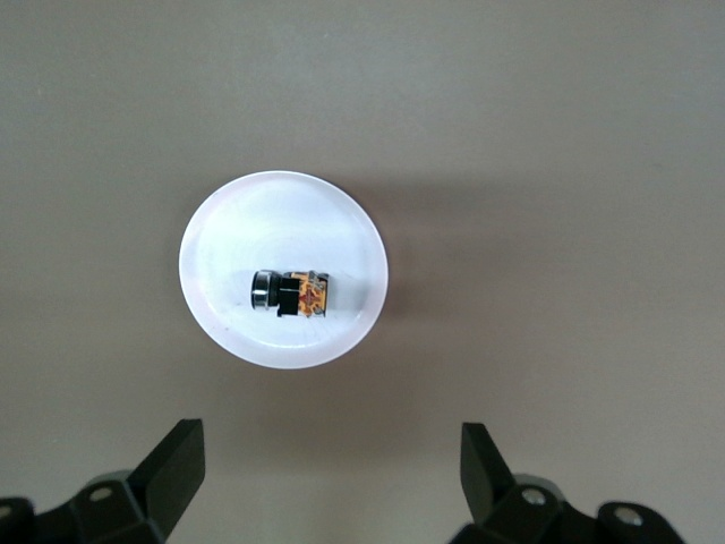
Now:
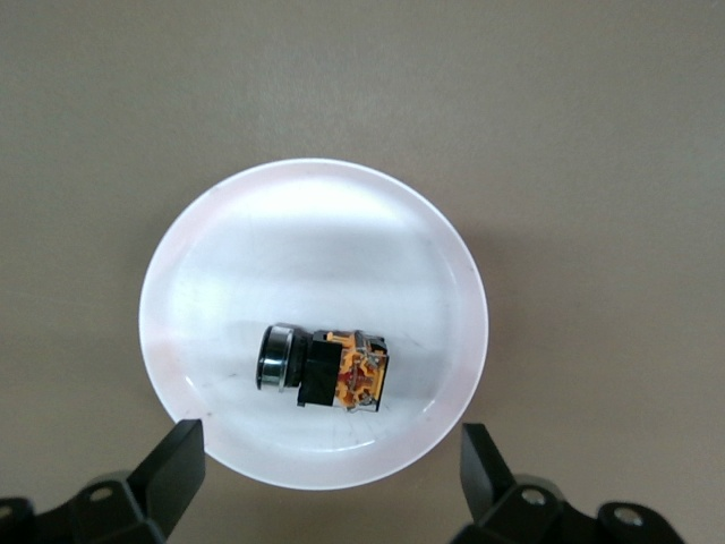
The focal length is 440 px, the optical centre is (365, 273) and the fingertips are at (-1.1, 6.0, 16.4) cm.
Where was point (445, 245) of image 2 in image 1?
[358, 215]
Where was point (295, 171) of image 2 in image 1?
[262, 178]
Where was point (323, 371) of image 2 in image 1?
[289, 295]
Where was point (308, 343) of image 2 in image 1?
[280, 280]
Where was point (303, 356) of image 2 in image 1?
[277, 287]
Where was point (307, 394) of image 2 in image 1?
[282, 310]
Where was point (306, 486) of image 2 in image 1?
[287, 367]
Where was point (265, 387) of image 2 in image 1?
[257, 307]
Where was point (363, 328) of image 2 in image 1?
[314, 268]
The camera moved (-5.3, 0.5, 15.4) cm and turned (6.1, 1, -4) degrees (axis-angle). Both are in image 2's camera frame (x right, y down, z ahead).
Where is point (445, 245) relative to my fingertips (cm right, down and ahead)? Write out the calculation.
Match in image 1: (358, 215)
Lens distortion: small
Corrected for the turn = (358, 215) rotated by (-6.1, -1, 4) degrees = (353, 262)
Shift in x = 353 - 445 = -92 px
Pixels from centre = 353 - 365 = -12 px
Depth = (focal length * move right - pixels from centre * move ahead) / shift = (440 * (-5.3) - (-12) * 15.4) / (-92) = (-2332 - (-184.8)) / (-92) = -2147.2 / (-92) = 23.3 cm
Right of the camera = (x - centre x) * depth / focal length = (445 - 365) * 23.3 / 440 = 4.2 cm
Down from the camera = (y - centre y) * depth / focal length = (245 - 273) * 23.3 / 440 = -1.5 cm
Offset = (right, down, depth) - fingertips = (4.2, -1.5, 23.3) - (-1.1, 6.0, 16.4) = (5.3, -7.5, 6.9) cm
Is that point where the fingertips would close? no
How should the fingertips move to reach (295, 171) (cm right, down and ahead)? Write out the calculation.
Match in image 1: (262, 178)
Lens distortion: small
Corrected for the turn = (262, 178) rotated by (-6.1, -1, 4) degrees = (261, 219)
Shift in y = 219 - 171 = 48 px
Pixels from centre = 219 - 273 = -54 px
Depth = (focal length * move down - pixels from centre * move ahead) / shift = (440 * 0.5 - (-54) * 15.4) / 48 = (220 - (-831.6)) / 48 = 1051.6 / 48 = 21.9 cm
Right of the camera = (x - centre x) * depth / focal length = (295 - 365) * 21.9 / 440 = -3.5 cm
Down from the camera = (y - centre y) * depth / focal length = (171 - 273) * 21.9 / 440 = -5.1 cm
Offset = (right, down, depth) - fingertips = (-3.5, -5.1, 21.9) - (-1.1, 6.0, 16.4) = (-2.4, -11.1, 5.5) cm
Is that point where the fingertips would close? no
